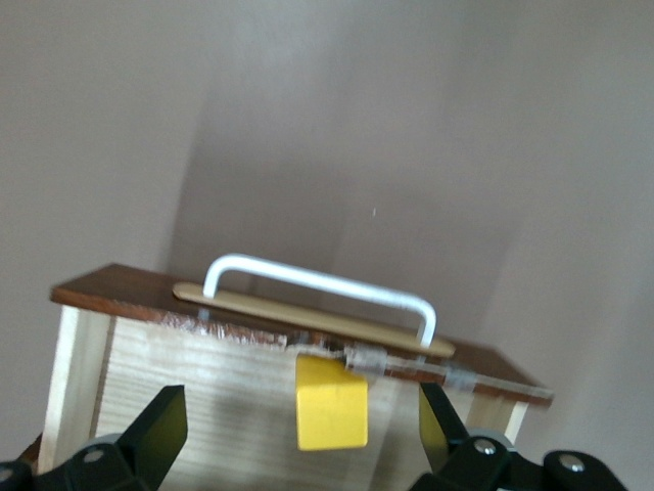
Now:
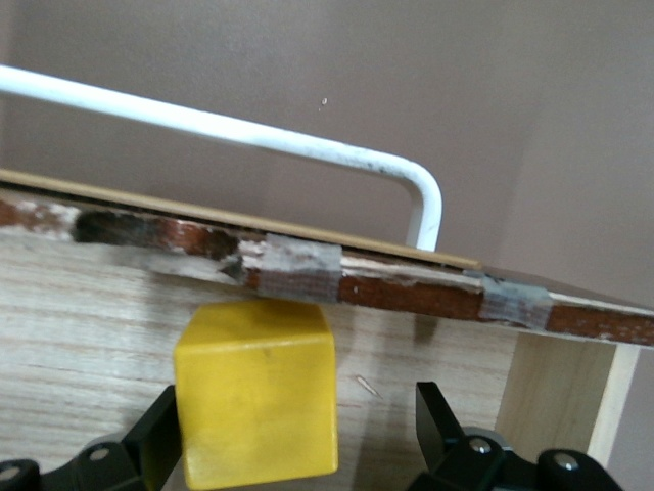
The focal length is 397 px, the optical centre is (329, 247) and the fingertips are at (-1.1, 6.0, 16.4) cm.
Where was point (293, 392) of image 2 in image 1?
[347, 408]
